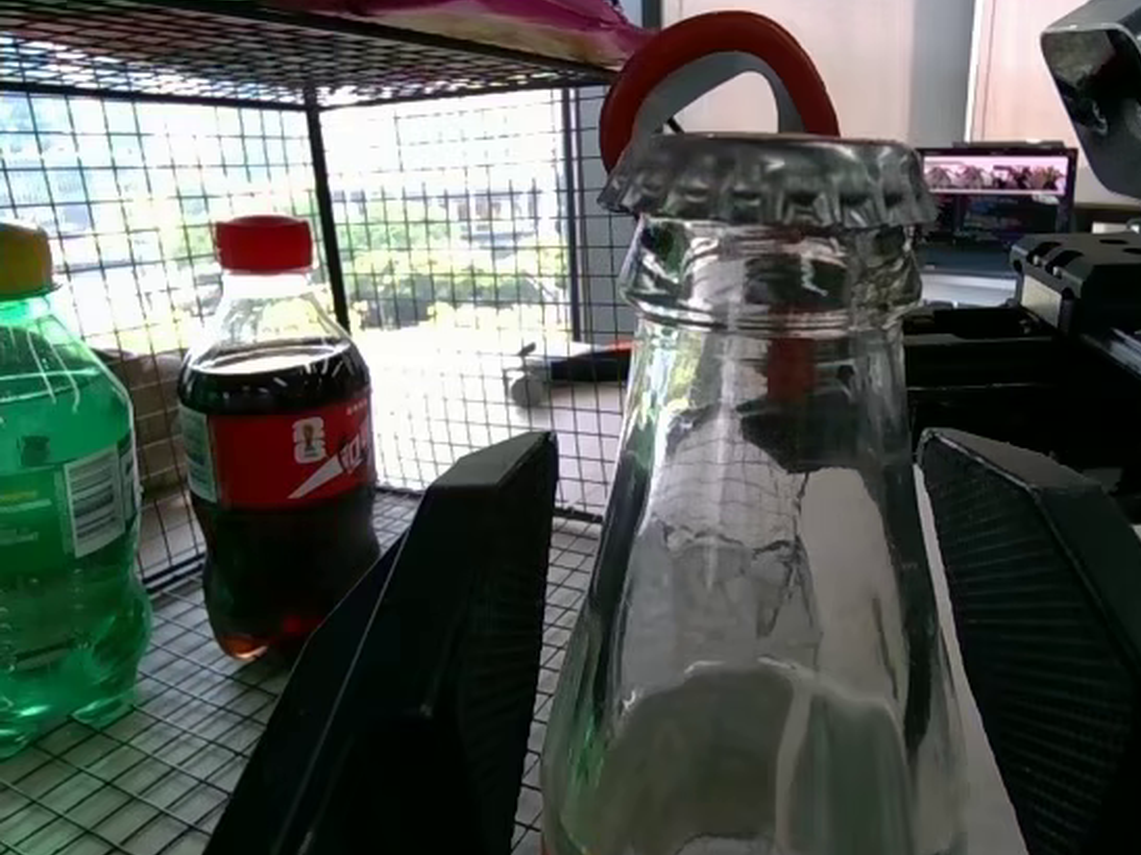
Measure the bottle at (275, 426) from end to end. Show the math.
Physical size ≈ 15.5 cm
Edge pixels: (264, 218), (289, 656)
Apparent size = √((289 − 264)² + (656 − 218)²) = 439 px
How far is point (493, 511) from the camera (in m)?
0.083
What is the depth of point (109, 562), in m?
0.252
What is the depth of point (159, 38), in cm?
23.7
